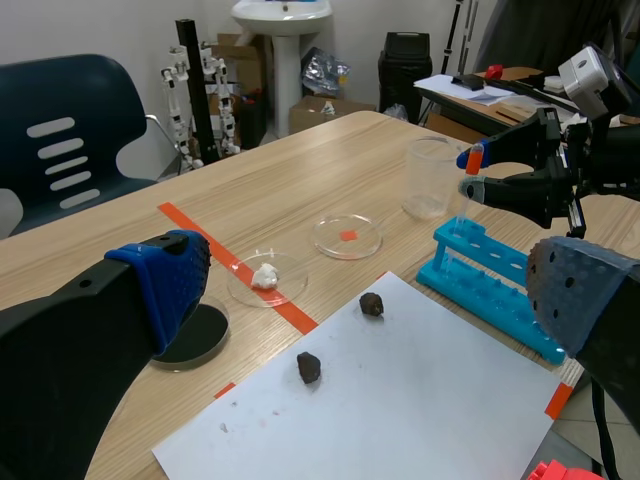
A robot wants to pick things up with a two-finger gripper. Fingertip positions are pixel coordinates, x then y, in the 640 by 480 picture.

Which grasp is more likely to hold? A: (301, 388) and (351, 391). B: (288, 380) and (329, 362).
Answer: B

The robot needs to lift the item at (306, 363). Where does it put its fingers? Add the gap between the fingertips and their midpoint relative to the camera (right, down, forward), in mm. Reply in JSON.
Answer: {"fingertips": [[284, 371], [332, 370]], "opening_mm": 42, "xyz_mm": [-13, 110, 351]}

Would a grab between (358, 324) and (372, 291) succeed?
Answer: Yes

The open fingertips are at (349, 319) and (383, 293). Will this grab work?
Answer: Yes

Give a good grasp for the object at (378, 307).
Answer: [[352, 305], [387, 310]]

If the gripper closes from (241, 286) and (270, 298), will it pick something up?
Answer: No

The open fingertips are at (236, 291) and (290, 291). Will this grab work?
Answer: No

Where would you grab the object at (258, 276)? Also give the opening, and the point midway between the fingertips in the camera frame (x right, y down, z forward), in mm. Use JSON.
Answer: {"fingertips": [[250, 274], [285, 287]], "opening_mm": 46, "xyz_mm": [-63, 38, 442]}

